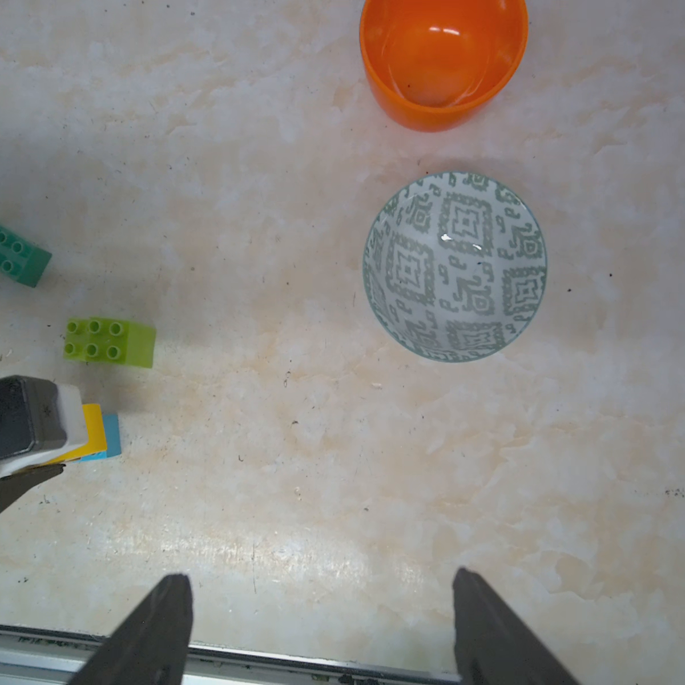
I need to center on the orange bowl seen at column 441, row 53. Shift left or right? Right.
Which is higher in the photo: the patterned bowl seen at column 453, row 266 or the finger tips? The patterned bowl seen at column 453, row 266.
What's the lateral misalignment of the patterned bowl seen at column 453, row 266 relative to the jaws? Right 9.2 cm.
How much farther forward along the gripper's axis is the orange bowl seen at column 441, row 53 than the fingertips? About 28.8 cm.
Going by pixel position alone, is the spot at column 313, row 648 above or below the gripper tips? Below.
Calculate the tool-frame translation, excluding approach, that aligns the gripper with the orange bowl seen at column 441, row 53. Right 8.4 cm and up 15.2 cm.
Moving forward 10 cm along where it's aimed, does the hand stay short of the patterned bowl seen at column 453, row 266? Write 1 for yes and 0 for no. 1
